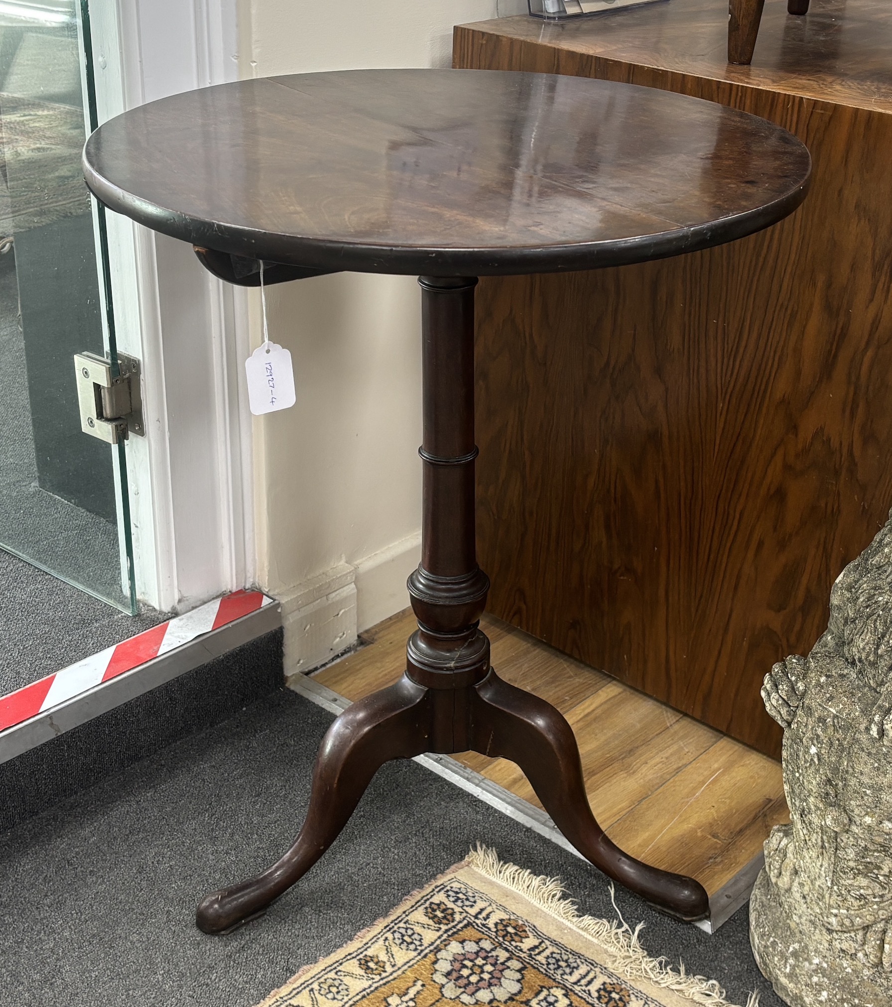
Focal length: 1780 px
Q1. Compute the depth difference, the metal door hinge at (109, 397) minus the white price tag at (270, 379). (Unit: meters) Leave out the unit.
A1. 0.28

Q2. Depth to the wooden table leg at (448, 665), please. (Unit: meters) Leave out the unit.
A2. 1.62

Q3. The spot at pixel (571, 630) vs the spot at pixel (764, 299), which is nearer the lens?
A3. spot at pixel (764, 299)

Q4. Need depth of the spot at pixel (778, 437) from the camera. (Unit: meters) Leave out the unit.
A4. 1.74

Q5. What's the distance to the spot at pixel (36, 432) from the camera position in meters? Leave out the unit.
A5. 1.91

